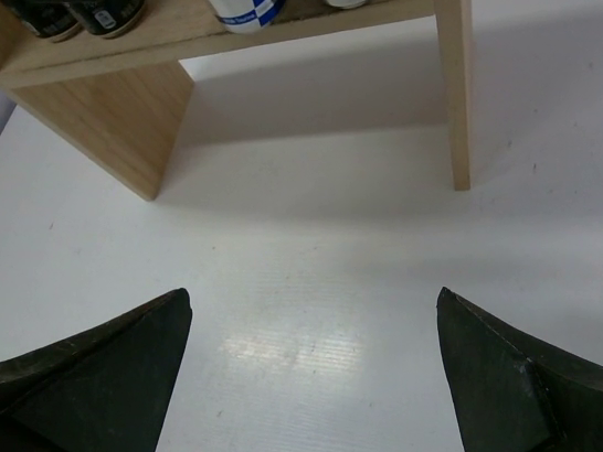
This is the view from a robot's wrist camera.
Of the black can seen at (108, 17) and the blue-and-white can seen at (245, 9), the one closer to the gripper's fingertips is the blue-and-white can.
